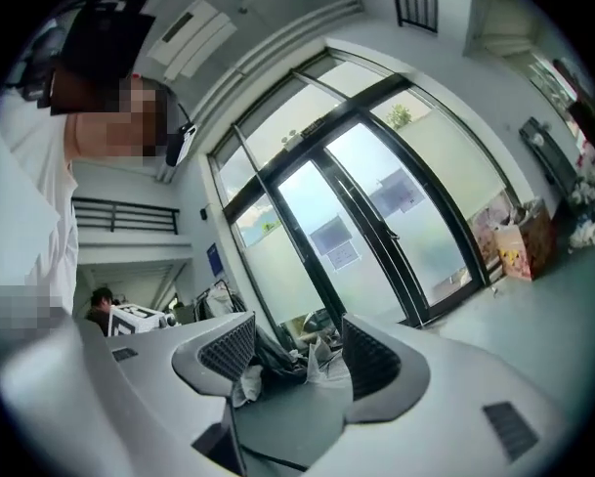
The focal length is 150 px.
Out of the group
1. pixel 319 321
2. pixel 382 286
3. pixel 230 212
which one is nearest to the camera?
pixel 382 286

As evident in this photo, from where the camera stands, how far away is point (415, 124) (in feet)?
4.14

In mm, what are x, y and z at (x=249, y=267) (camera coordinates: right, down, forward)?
(-713, 429, 2125)

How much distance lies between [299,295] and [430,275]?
1.52 metres

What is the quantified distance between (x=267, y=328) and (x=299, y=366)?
62.8 centimetres

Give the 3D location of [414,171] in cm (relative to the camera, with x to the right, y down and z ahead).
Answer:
(126.5, -72.9, 127.4)

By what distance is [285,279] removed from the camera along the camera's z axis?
74.75 inches

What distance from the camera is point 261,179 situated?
2034 millimetres

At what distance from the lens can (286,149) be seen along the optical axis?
1.85 metres

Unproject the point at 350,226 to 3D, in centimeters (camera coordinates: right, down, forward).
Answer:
(58.5, -13.6, 158.5)

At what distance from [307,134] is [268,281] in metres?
2.08

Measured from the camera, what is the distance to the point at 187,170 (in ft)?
8.47

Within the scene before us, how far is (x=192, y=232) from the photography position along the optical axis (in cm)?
231.4

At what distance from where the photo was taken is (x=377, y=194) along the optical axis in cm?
146.2

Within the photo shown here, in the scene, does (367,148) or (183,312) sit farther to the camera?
(183,312)

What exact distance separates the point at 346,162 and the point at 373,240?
0.97 meters

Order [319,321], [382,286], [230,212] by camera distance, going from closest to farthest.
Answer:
[382,286], [319,321], [230,212]

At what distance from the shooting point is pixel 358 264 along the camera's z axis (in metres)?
1.53

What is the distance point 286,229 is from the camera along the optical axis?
1877mm

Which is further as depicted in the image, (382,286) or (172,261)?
(172,261)

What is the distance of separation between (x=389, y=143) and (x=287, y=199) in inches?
56.77

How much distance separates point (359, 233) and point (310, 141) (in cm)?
134.3

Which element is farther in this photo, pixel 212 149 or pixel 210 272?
pixel 212 149
